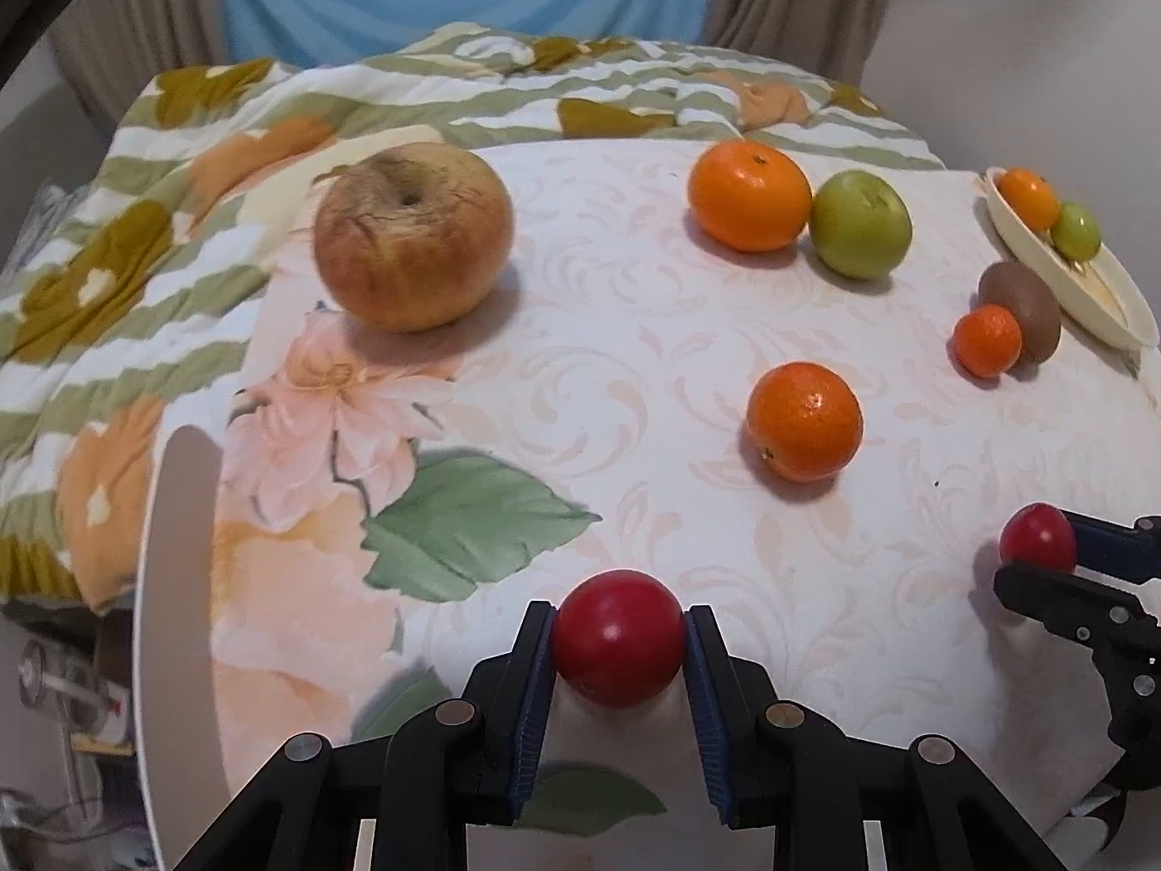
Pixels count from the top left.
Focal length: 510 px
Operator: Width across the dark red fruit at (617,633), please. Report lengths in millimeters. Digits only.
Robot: 30
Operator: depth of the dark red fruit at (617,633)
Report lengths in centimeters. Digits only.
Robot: 10.4
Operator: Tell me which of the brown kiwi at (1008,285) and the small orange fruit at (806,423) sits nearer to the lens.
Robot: small orange fruit
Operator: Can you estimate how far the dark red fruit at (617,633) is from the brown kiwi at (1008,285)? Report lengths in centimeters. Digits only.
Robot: 25.4
